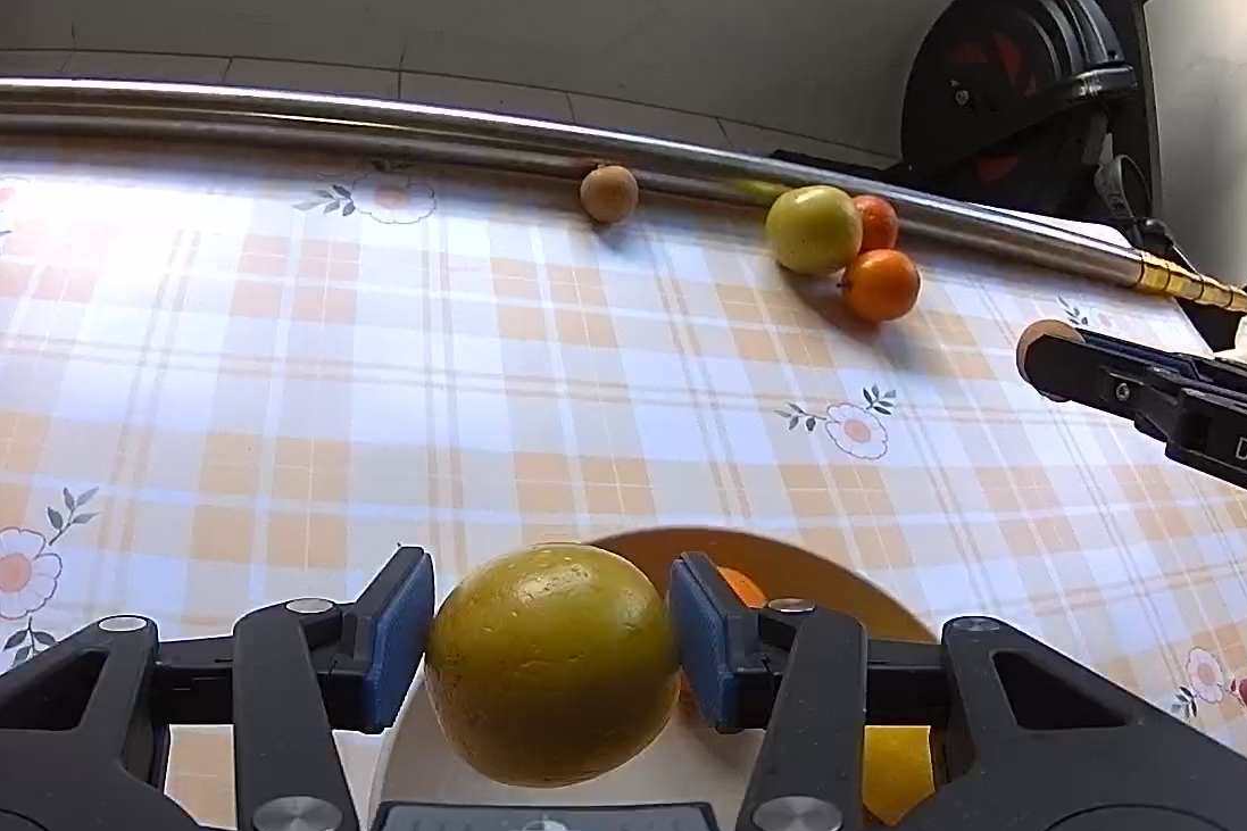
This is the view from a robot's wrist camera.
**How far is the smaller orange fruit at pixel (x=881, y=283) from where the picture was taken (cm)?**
38 centimeters

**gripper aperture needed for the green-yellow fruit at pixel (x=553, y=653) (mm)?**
38 millimeters

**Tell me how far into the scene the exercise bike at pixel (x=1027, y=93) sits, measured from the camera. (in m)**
1.09 meters

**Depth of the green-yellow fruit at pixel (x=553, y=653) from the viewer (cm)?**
11 centimeters

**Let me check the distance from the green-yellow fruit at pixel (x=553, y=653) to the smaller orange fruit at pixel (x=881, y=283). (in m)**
0.32 meters

